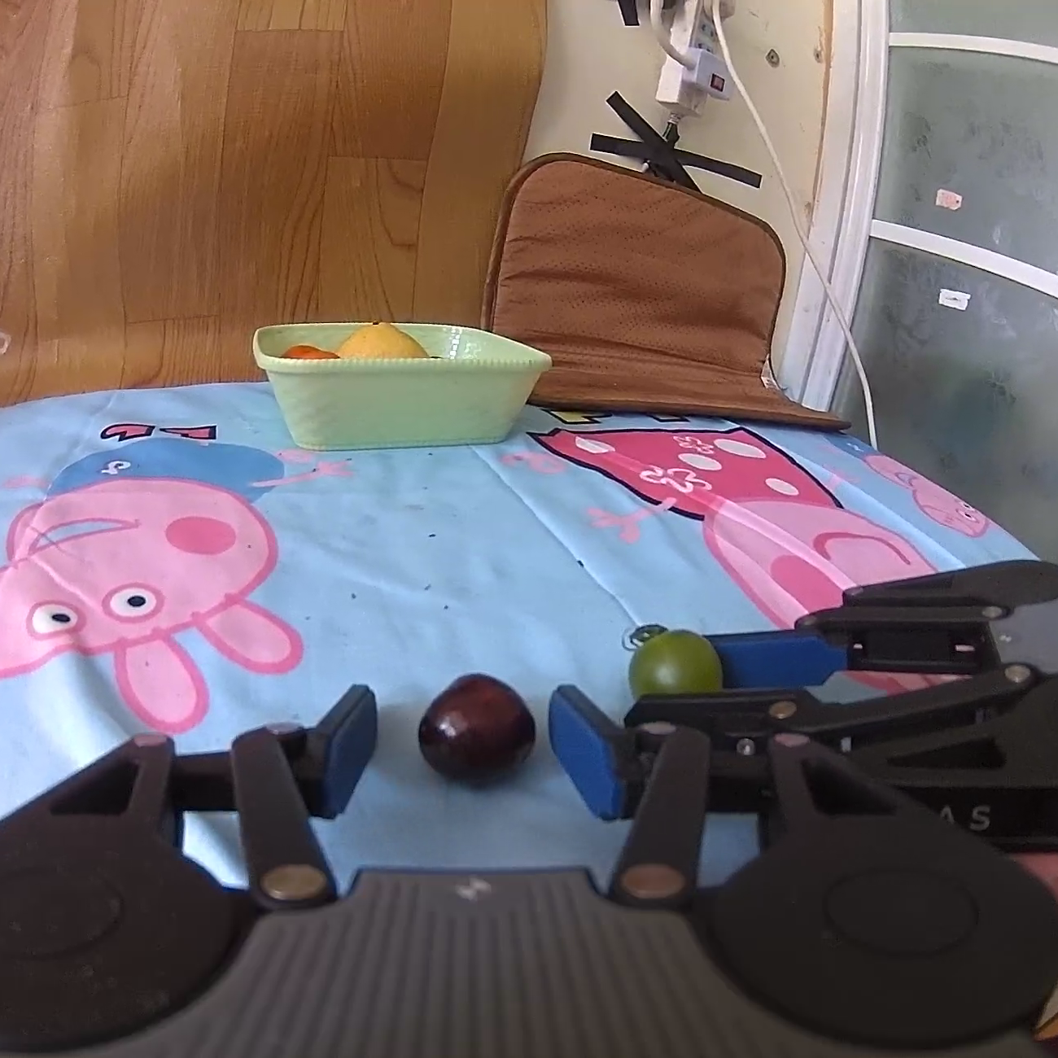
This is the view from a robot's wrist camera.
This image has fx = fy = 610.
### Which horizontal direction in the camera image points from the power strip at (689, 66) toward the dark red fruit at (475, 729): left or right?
Left.

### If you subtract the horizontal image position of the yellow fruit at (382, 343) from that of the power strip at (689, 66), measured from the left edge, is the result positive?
Yes.

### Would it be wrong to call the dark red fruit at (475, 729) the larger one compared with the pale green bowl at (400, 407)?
Yes.

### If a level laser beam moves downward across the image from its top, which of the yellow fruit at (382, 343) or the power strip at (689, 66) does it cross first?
The power strip.

